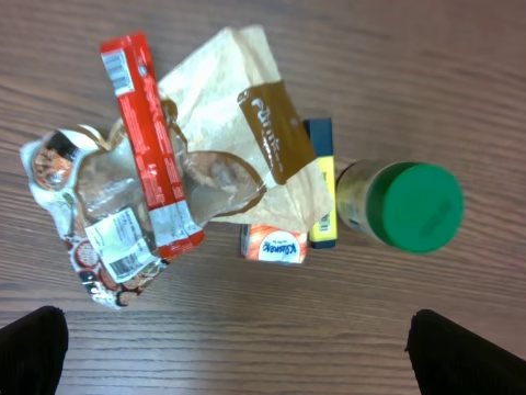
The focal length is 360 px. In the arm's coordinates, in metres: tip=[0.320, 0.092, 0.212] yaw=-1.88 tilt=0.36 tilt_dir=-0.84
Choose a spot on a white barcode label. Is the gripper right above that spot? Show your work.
White barcode label: pixel (113, 58)
Spot straight below the gripper: (199, 219)
Offset right in the image ≈ -0.057 m
Offset up in the image ≈ 0.110 m
Image right, in the arm's axes = (cos(yaw), sin(yaw)) = (cos(-1.88), sin(-1.88)) = (-0.304, -0.953)
Image up, in the arm's axes = (-sin(yaw), cos(yaw)) = (0.953, -0.304)
Move = offset right × image right + offset up × image up = -0.057 × (-0.304, -0.953) + 0.110 × (0.953, -0.304) = (0.122, 0.021) m
Goal = tip + move = (0.320, 0.092) + (0.122, 0.021) = (0.442, 0.113) m
Distance to move = √(0.122² + 0.021²) = 0.124 m
Lined up (within 0.02 m)? 0.124 ≥ 0.02, so no
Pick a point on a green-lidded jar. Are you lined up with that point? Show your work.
Green-lidded jar: pixel (400, 203)
Spot straight below the gripper: (199, 219)
Offset right in the image ≈ 0.140 m
Offset up in the image ≈ 0.011 m
Image right, in the arm's axes = (cos(yaw), sin(yaw)) = (cos(-1.88), sin(-1.88)) = (-0.304, -0.953)
Image up, in the arm's axes = (-sin(yaw), cos(yaw)) = (0.953, -0.304)
Move = offset right × image right + offset up × image up = 0.140 × (-0.304, -0.953) + 0.011 × (0.953, -0.304) = (-0.032, -0.137) m
Goal = tip + move = (0.320, 0.092) + (-0.032, -0.137) = (0.288, -0.045) m
Distance to move = √((-0.032)² + (-0.137)²) = 0.141 m
Lined up (within 0.02 m)? 0.141 ≥ 0.02, so no
